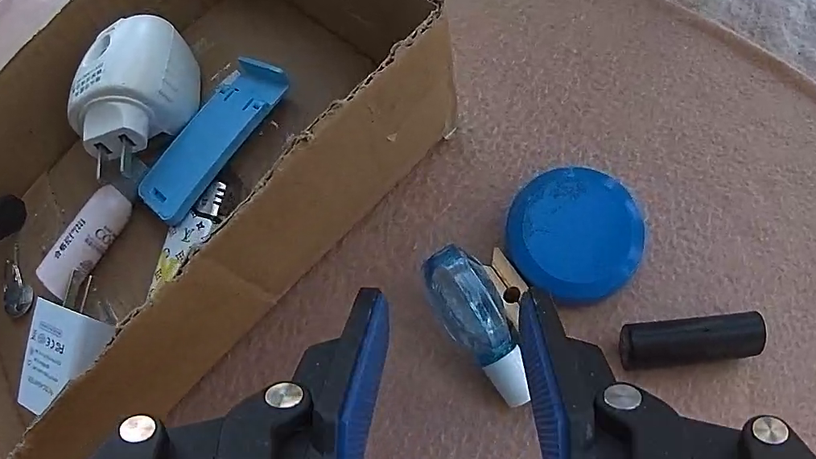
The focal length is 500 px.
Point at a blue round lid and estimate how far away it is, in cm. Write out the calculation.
Position in the image: (574, 230)
Opposite edges: (532, 179), (620, 289)
Apparent size = sqrt((620 - 532)^2 + (289 - 179)^2) = 141 px
Physical size ≈ 4.9 cm
Depth = focal length * physical size / apparent size = 500 * 4.9 / 141 = 17.4 cm
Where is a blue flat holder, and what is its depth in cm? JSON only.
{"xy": [212, 138], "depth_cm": 18.5}
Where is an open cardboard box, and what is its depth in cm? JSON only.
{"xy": [321, 225], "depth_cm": 15.8}
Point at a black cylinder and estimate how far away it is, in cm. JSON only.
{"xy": [691, 339], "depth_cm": 14.3}
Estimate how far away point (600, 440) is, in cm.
7.0
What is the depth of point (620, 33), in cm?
22.2
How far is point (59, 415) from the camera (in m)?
0.10
